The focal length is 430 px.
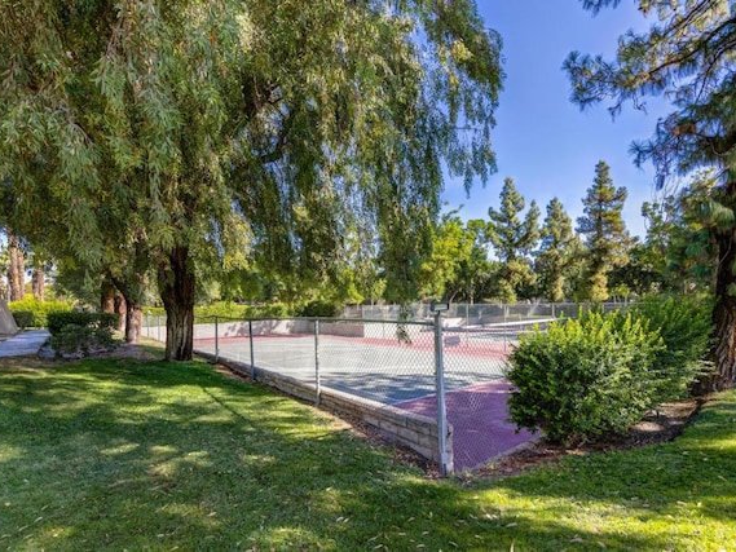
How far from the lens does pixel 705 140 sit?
6461mm

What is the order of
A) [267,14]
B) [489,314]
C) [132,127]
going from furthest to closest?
[489,314], [267,14], [132,127]

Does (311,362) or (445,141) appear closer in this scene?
(445,141)

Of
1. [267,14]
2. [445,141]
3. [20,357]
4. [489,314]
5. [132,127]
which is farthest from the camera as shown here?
[489,314]

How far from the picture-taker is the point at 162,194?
15.5ft

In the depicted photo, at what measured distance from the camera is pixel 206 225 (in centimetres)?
610

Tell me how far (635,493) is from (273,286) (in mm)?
10490

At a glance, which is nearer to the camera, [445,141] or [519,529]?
[519,529]

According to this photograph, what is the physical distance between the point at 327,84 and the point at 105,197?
252cm

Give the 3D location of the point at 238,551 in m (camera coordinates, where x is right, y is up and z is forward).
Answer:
(-0.77, -1.63, 2.54)

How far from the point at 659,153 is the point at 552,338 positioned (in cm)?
433

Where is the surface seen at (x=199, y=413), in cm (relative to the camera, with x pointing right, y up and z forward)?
(-224, -182, 570)

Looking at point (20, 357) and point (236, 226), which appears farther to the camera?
point (20, 357)

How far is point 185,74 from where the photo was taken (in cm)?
306

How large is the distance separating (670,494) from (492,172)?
14.7 feet

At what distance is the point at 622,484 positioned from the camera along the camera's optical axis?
3.52 m

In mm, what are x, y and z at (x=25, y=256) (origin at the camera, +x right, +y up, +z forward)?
(-5341, 302, 6590)

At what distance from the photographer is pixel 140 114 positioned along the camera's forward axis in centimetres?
298

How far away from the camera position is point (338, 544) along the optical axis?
264cm

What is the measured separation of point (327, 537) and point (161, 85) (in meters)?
3.08

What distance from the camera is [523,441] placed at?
5024 millimetres

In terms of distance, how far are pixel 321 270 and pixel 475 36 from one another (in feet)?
16.2

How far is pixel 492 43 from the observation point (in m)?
6.16
